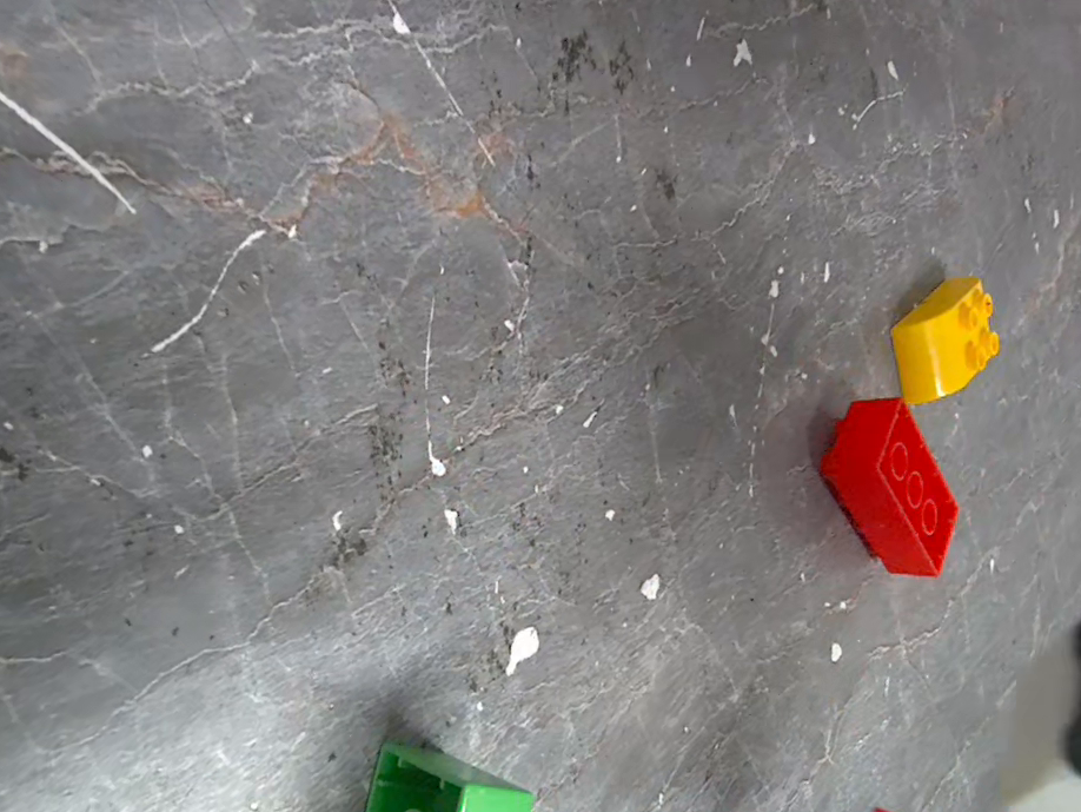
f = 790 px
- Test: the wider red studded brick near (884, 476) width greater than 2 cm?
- yes
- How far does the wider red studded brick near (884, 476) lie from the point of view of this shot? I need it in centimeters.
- ~28.0 cm
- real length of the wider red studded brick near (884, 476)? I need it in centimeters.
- ~7.0 cm
